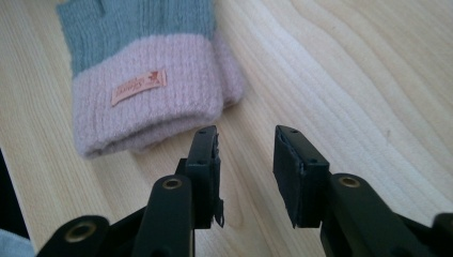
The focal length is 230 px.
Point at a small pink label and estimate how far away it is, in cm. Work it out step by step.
Pixel: (150, 80)
Endpoints: (112, 96), (164, 75)
Apparent span = sqrt((164 - 112)**2 + (96 - 75)**2) = 56 px
True span ~ 3.0 cm
Distance from the camera = focal length * true span / apparent span = 230 * 3.0 / 56 = 12.3 cm
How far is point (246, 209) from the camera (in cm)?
13.5
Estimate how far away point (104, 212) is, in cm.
14.3
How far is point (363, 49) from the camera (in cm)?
15.0
